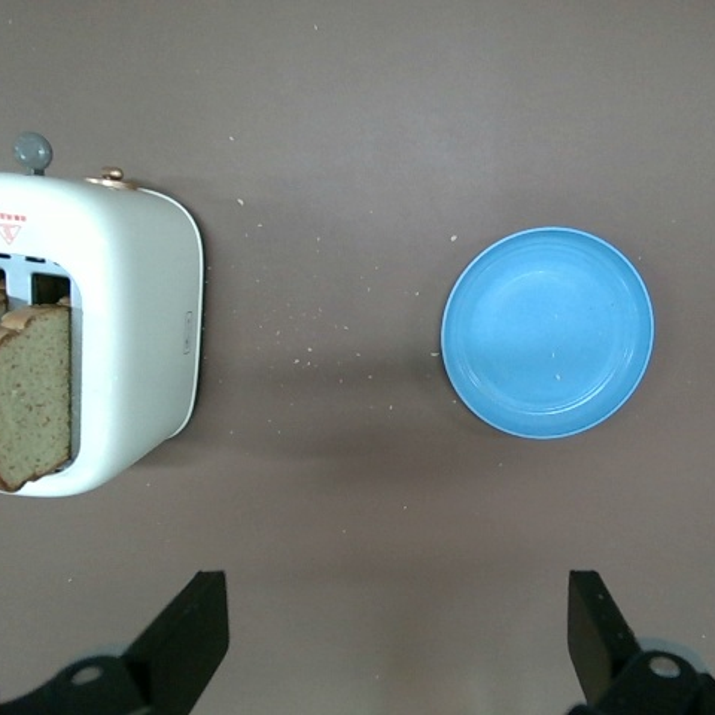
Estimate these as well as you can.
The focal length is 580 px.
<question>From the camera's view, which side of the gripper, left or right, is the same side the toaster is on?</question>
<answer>left</answer>
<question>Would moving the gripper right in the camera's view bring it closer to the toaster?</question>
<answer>no</answer>
